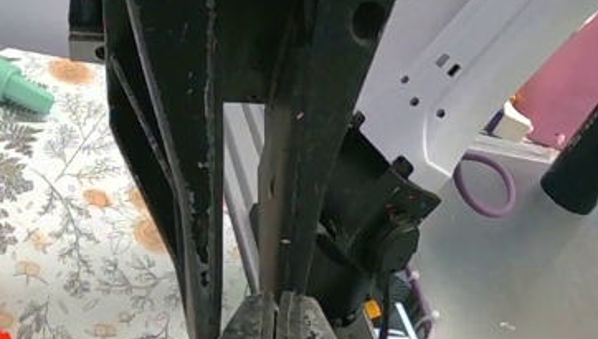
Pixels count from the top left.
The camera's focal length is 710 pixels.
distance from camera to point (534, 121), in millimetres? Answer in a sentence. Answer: Along the camera's viewing axis, point (534, 121) is 948 mm out.
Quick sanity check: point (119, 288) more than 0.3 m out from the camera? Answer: yes
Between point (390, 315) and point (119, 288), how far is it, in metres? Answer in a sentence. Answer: Point (119, 288) and point (390, 315) are 0.194 m apart.
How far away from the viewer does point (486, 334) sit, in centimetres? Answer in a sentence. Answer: Point (486, 334) is at a depth of 59.3 cm.
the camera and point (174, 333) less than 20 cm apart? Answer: no
